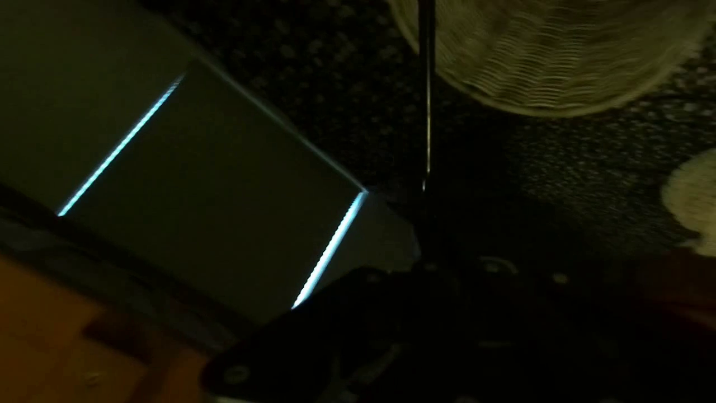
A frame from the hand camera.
Q: Estimate the distance between the camera and pixel (27, 155). I need it in mm. Reply in plain English.
A: About 1108 millimetres.
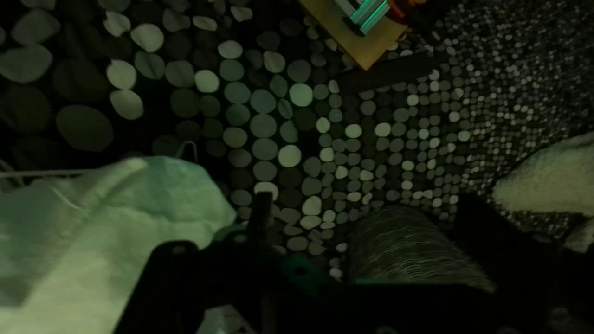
Q: Estimate the distance between the camera and pixel (180, 25). I need it in mm. Reply in plain English.
A: About 600 millimetres.
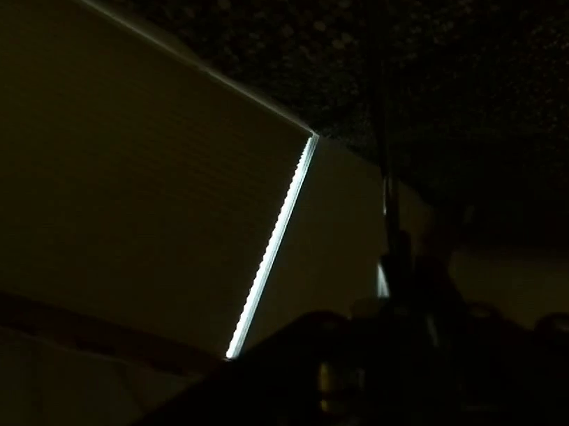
Q: Estimate the distance between the camera and pixel (405, 111). I need it in mm. Reply in plain English.
A: About 831 millimetres.
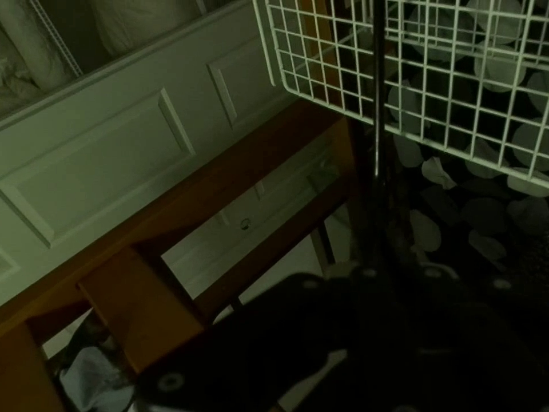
Q: Estimate the distance between the camera and pixel (168, 125). I need it in mm. Reply in plain English.
A: About 1456 millimetres.
